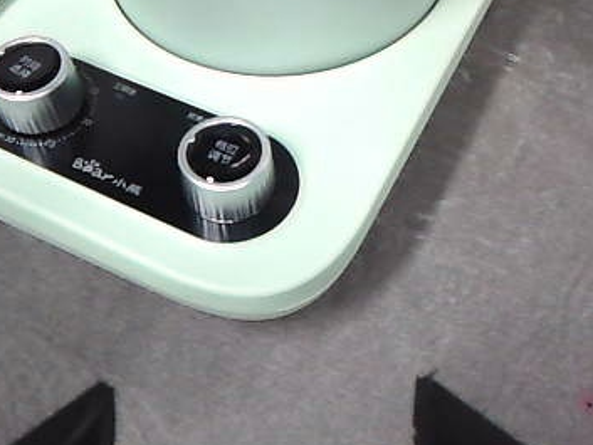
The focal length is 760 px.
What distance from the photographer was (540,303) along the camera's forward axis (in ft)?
1.032

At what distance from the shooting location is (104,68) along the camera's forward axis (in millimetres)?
309

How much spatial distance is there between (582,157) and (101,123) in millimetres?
216

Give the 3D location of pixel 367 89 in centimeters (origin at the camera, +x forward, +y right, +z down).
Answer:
(30.3, 2.8, -5.3)

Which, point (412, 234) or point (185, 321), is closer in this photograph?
point (185, 321)

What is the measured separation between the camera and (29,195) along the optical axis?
0.905 feet

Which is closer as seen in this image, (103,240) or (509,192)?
(103,240)

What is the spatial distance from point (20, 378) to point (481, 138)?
230mm

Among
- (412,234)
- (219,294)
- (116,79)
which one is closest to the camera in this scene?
(219,294)

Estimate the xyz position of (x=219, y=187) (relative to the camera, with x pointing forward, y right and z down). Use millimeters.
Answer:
(256, -26, -12)

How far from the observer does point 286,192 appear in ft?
0.904

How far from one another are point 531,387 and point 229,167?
0.474 feet

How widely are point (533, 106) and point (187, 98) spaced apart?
172mm

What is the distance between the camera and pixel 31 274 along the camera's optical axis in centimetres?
32.1

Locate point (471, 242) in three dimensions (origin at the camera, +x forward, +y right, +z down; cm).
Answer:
(33.0, 7.5, 0.9)

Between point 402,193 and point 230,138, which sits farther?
point 402,193

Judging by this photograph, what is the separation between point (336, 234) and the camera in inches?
10.55

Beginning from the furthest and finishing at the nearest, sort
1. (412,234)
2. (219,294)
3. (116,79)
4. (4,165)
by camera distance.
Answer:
(412,234), (116,79), (4,165), (219,294)

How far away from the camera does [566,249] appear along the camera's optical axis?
32.8cm

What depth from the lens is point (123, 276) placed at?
279 mm

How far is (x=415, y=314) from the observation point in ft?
1.024

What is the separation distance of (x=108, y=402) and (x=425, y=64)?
22.7 centimetres

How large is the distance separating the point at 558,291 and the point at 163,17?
19.5 cm
